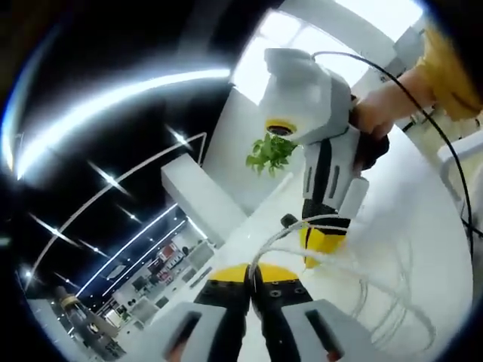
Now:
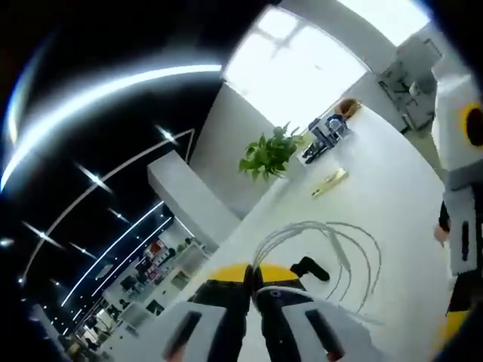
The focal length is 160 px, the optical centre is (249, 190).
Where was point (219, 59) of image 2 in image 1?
[228, 64]
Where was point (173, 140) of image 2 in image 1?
[185, 143]
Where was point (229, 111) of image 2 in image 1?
[239, 115]
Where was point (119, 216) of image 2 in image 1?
[133, 217]
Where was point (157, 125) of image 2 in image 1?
[170, 129]
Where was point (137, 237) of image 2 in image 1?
[151, 239]
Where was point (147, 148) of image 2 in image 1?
[161, 150]
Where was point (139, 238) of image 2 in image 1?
[153, 240]
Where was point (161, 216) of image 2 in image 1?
[175, 219]
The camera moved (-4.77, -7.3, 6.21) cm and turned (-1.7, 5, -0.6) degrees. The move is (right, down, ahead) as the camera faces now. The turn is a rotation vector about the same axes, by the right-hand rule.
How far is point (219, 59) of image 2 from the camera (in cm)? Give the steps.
Same point in image 1: (228, 64)
Lens distortion: too large to triangulate
Depth by eye ≈ 189.3 cm
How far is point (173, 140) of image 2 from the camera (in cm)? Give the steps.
Same point in image 1: (185, 143)
Lens distortion: too large to triangulate
Depth by eye ≈ 287.2 cm
